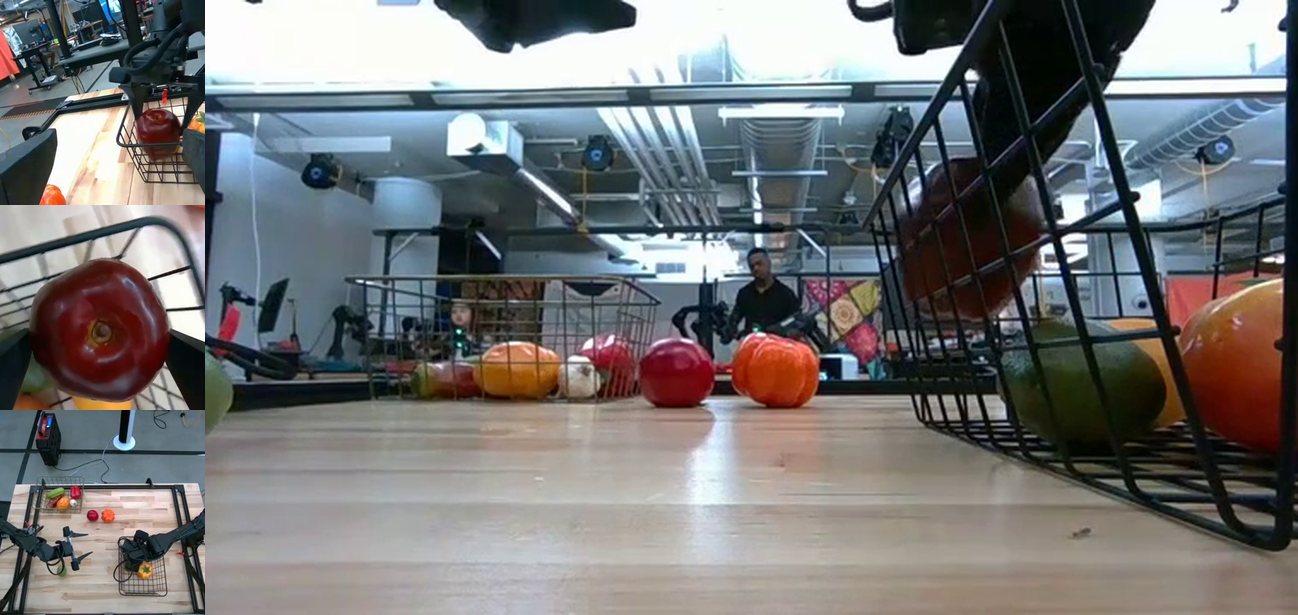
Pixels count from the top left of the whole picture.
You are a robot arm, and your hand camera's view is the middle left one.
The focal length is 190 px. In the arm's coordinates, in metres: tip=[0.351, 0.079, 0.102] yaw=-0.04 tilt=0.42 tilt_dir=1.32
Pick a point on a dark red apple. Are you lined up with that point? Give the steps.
Dark red apple: at (98, 327)
Where the gripper would land: (101, 337)
Error right in the picture: about -0.005 m
Error up in the picture: about 0.008 m
Picture right, in the arm's axes = (cos(yaw), sin(yaw)) = (cos(-0.04), sin(-0.04)) = (0.999, -0.040)
Picture up, in the arm's axes = (-sin(yaw), cos(yaw)) = (0.040, 0.999)
Move = error right * picture right + error up * picture up = -0.005 * (0.999, -0.040) + 0.008 * (0.040, 0.999) = (-0.005, 0.008) m
Target = tip + move = (0.351, 0.079) + (-0.005, 0.008) = (0.346, 0.087) m
Distance to move = sqrt((-0.005)^2 + 0.008^2) = 0.009 m
Lined up (within 0.02 m)? 0.009 < 0.02, so yes
